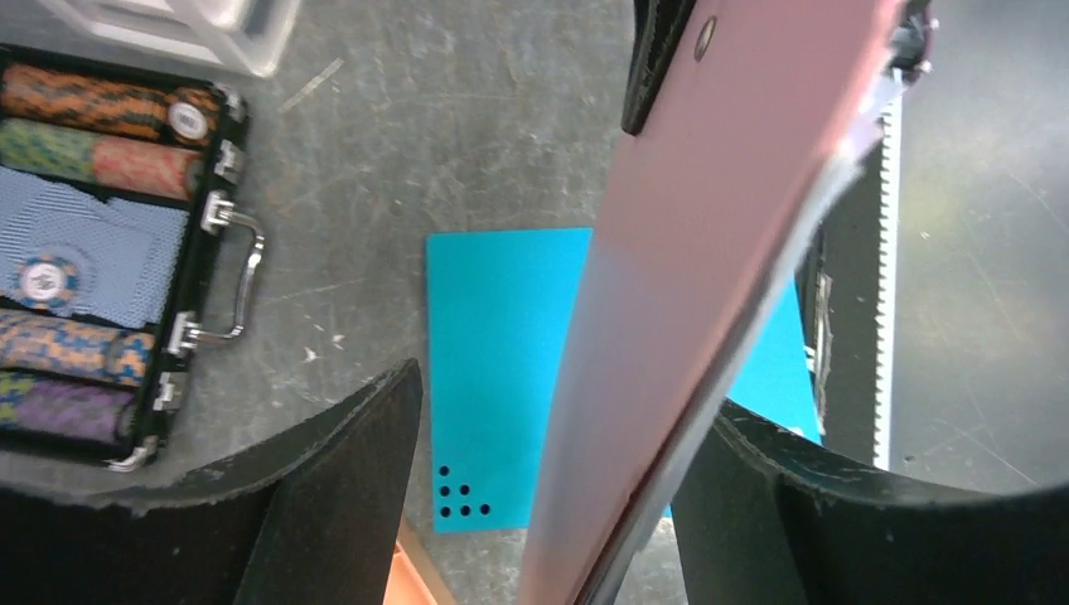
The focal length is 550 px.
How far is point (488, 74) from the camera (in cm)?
47.8
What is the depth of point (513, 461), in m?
0.42
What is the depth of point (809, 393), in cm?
44.0
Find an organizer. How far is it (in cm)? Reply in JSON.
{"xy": [120, 135], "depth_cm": 42.6}
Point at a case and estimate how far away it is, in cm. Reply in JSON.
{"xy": [179, 333], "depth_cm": 39.9}
